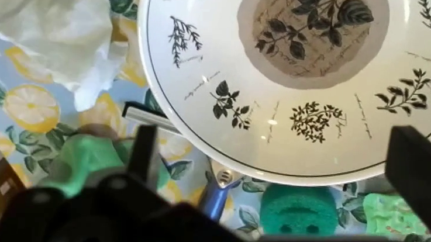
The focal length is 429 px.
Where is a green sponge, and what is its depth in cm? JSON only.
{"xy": [299, 212], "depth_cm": 53.5}
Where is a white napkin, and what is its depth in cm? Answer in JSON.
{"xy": [53, 20], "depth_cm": 46.3}
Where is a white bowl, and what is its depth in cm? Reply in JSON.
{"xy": [199, 24], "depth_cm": 46.2}
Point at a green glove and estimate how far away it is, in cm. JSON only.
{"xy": [86, 159], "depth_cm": 57.0}
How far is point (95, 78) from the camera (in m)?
0.459
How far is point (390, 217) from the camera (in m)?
0.545
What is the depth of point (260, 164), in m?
0.482
